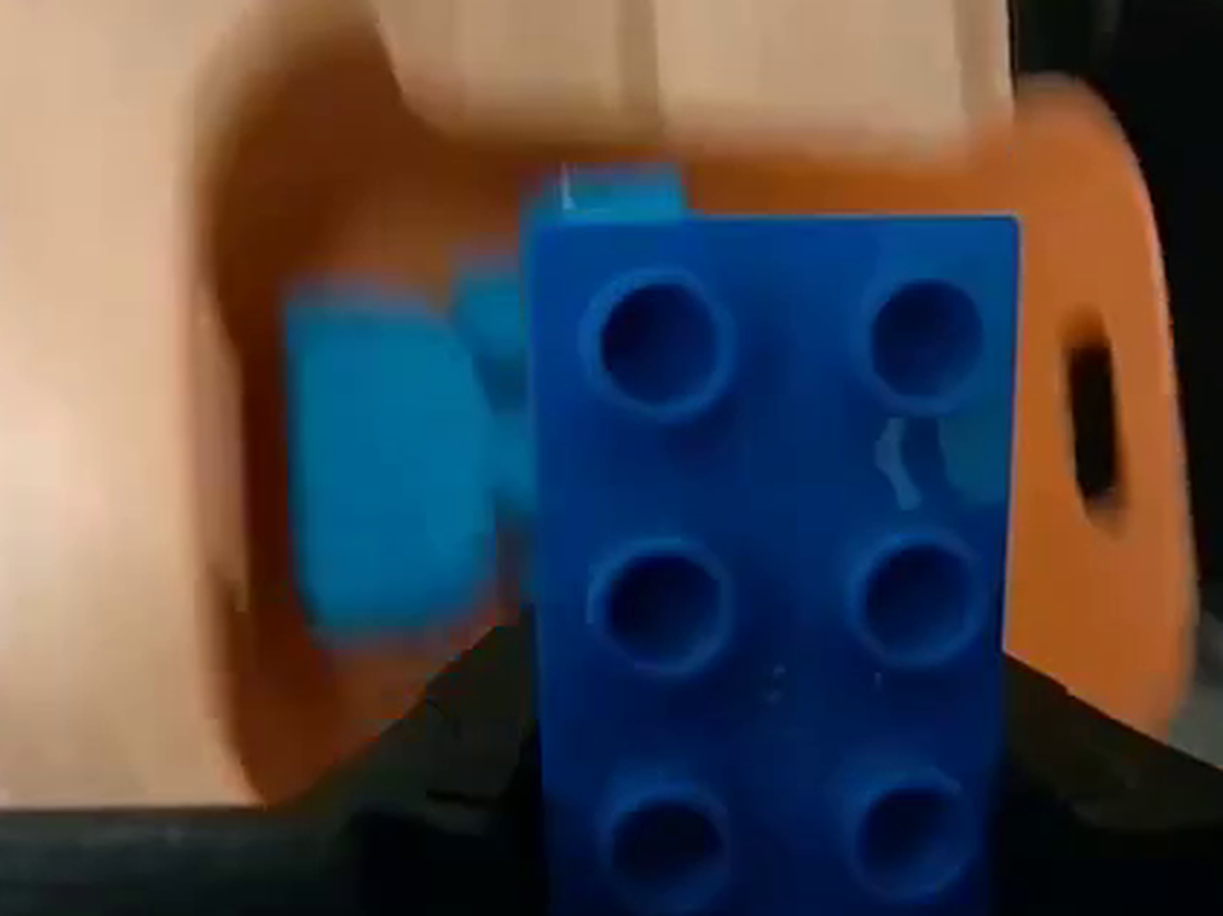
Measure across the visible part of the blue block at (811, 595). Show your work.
Physical size ≈ 3.0 cm
Endpoints: (537, 595), (1001, 595)
Size in pixels = 1001 - 537 = 464 px
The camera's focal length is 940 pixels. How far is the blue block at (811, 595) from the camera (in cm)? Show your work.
Distance from the camera = focal length * physical size / size in pixels = 940 * 3.0 / 464 = 6.1 cm
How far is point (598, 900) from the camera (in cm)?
6.4
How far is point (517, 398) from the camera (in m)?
0.204
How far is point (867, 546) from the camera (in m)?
0.060
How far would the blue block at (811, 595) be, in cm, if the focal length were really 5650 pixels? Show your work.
Distance from the camera = focal length * physical size / size in pixels = 5650 * 3.0 / 464 = 36.5 cm
